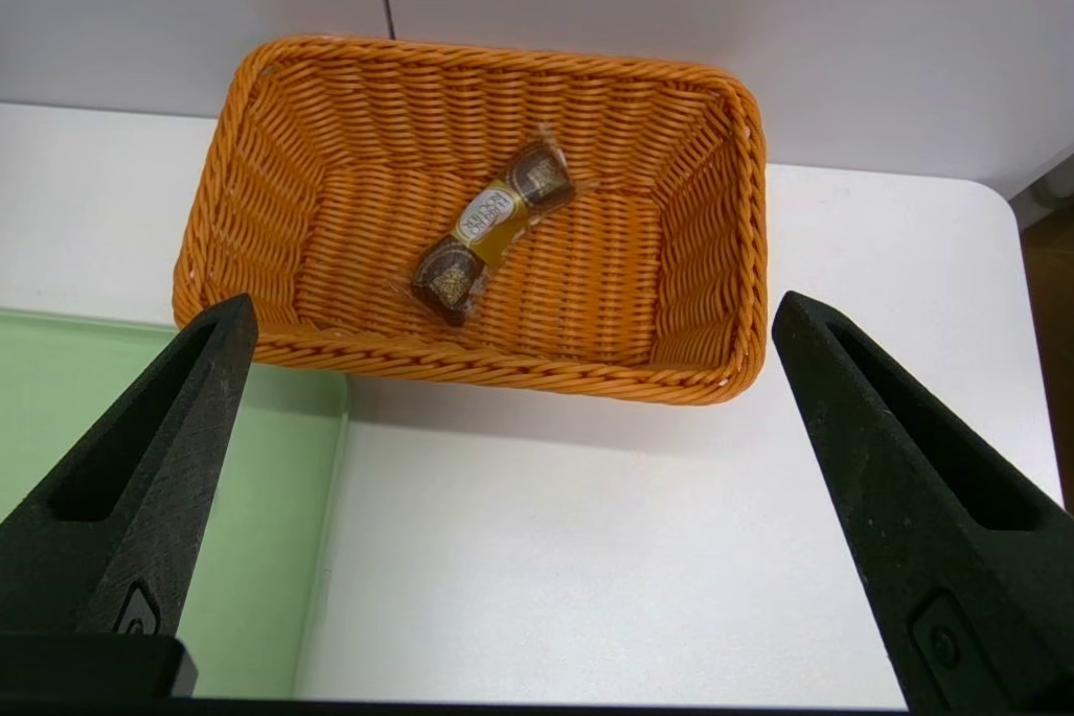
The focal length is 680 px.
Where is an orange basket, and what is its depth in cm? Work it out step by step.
Pixel: (469, 370)
Edges: (198, 189), (766, 242)
Span in pixels = sqrt((766 - 198)^2 + (242 - 189)^2) = 570 px
Real span ≈ 29.6 cm
Depth = focal length * real span / span in pixels = 680 * 29.6 / 570 = 35.3 cm
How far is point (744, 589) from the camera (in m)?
0.367
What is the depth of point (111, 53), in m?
0.434
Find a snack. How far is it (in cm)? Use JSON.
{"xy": [496, 226], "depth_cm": 39.0}
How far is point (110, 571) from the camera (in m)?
0.067
